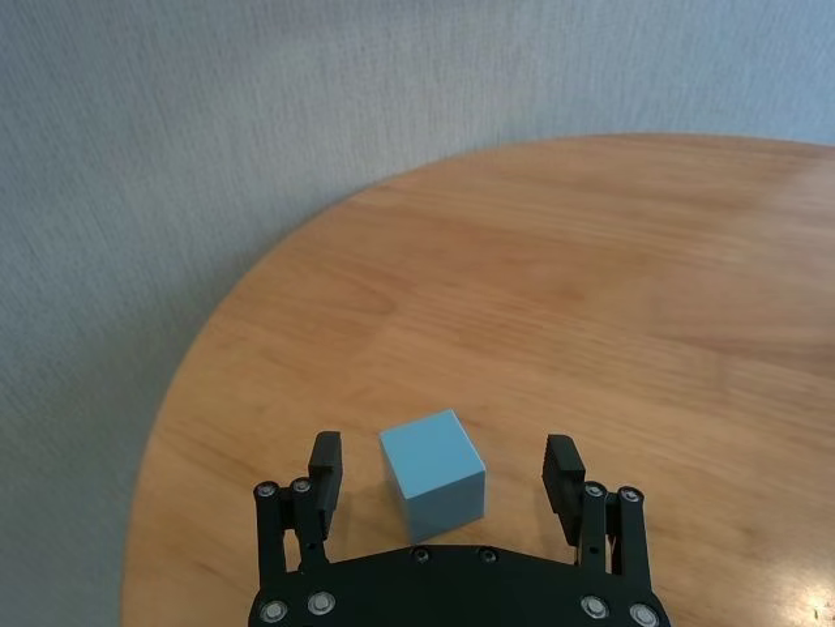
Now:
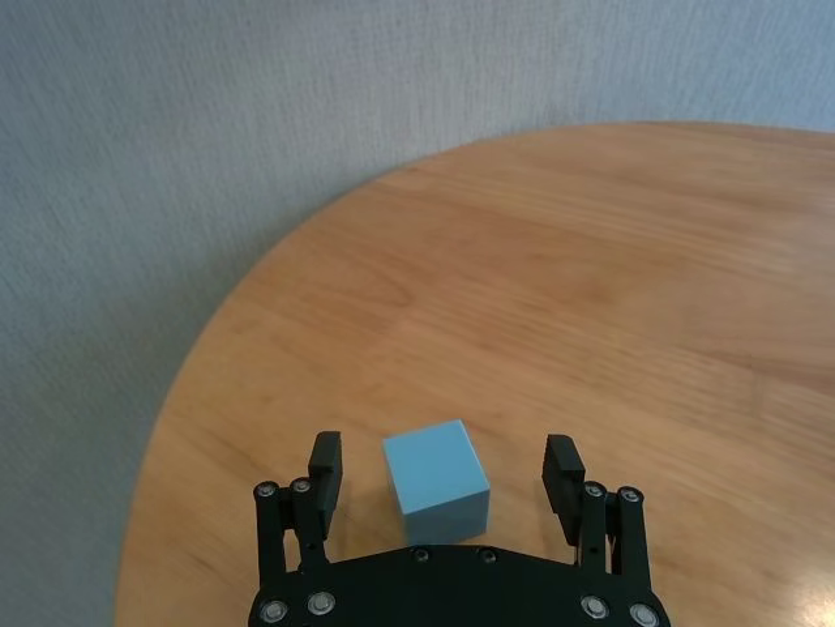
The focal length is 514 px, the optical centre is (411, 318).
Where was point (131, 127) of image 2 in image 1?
[106, 155]
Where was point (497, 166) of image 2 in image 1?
[464, 181]
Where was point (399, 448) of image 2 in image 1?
[396, 439]
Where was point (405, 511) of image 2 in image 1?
[407, 496]
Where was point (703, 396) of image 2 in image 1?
[674, 377]
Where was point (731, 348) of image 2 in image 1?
[695, 332]
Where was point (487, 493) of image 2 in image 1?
[483, 474]
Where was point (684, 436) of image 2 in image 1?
[660, 414]
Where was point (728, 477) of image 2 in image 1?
[703, 447]
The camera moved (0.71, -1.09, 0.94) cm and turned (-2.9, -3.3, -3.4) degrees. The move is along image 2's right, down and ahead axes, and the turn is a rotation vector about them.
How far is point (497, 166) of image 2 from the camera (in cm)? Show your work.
Match in image 1: (464, 181)
Lens distortion: small
With the camera's turn undone = (464, 181) rotated by (2.9, 3.3, 3.4) degrees = (504, 156)
Shift in y = 156 - 166 = -10 px
Pixels from centre = 156 - 318 = -162 px
Depth = (focal length * move down - pixels from centre * move ahead) / shift = (514 * (-1.09) - (-162) * 0.94) / (-10) = (-560.26 - (-152.28)) / (-10) = -407.98 / (-10) = 40.8 cm
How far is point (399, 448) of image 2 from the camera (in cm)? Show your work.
Match in image 1: (396, 439)
Lens distortion: small
With the camera's turn undone = (396, 439) rotated by (2.9, 3.3, 3.4) degrees = (419, 412)
Shift in y = 412 - 448 = -36 px
Pixels from centre = 412 - 318 = 94 px
Depth = (focal length * move down - pixels from centre * move ahead) / shift = (514 * (-1.09) - 94 * 0.94) / (-36) = (-560.26 - 88.36) / (-36) = -648.62 / (-36) = 18.0 cm
